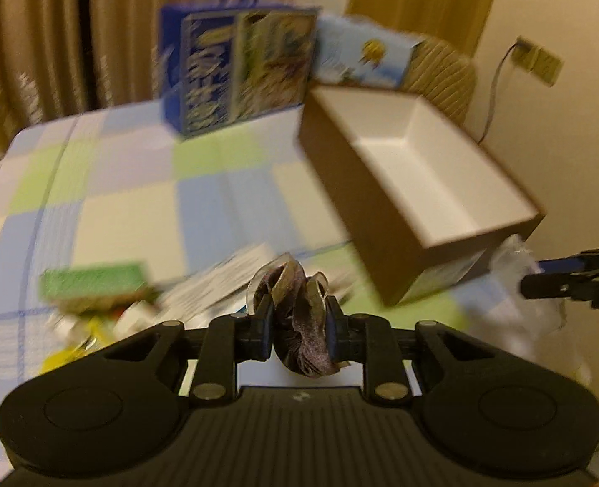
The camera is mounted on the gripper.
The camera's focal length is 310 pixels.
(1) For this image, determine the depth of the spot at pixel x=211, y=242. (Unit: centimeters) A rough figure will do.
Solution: 37 centimeters or so.
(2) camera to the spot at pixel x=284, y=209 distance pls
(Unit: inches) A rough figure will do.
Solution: 17 inches.
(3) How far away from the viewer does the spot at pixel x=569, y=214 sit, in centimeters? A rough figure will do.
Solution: Roughly 63 centimeters.
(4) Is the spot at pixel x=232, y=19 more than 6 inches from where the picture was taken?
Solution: yes
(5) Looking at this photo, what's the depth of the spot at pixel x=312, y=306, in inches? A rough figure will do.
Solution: Depth: 6 inches.
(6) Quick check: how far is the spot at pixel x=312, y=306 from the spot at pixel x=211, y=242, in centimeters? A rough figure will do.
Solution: Just about 26 centimeters.
